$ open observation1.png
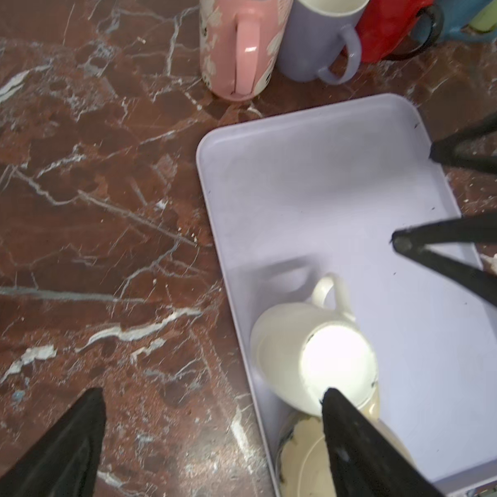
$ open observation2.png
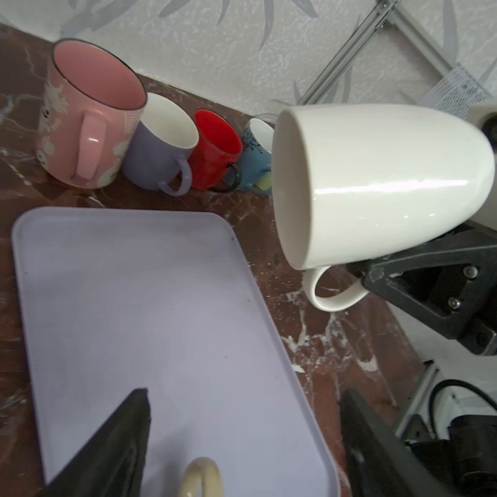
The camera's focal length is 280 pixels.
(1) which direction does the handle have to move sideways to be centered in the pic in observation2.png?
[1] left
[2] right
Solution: [1] left
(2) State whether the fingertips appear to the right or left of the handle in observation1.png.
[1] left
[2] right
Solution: [1] left
